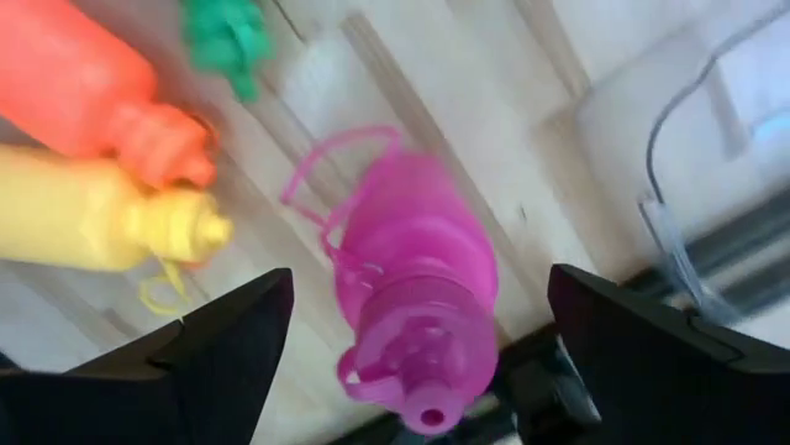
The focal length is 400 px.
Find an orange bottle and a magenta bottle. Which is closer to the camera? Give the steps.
Orange bottle: at (78, 80), depth ≈ 20.6 cm
Magenta bottle: at (412, 257), depth ≈ 15.6 cm
Depths: 15.6 < 20.6
Closer to the camera: magenta bottle
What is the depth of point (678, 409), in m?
0.067
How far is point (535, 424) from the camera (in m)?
0.277
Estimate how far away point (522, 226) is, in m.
0.305
